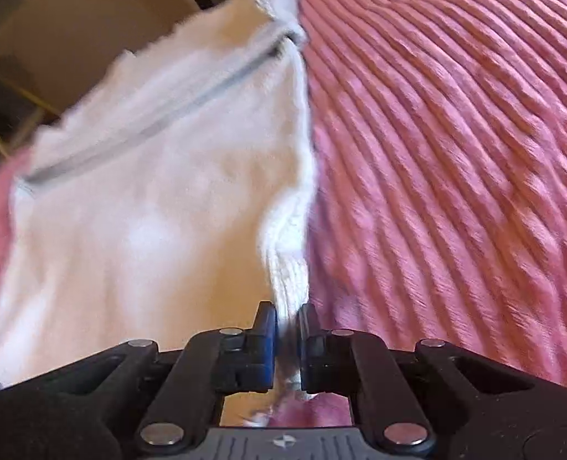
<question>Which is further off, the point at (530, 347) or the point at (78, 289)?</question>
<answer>point at (78, 289)</answer>
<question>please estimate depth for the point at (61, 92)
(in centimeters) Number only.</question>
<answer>191.3</answer>
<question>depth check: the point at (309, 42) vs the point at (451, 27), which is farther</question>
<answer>point at (309, 42)</answer>
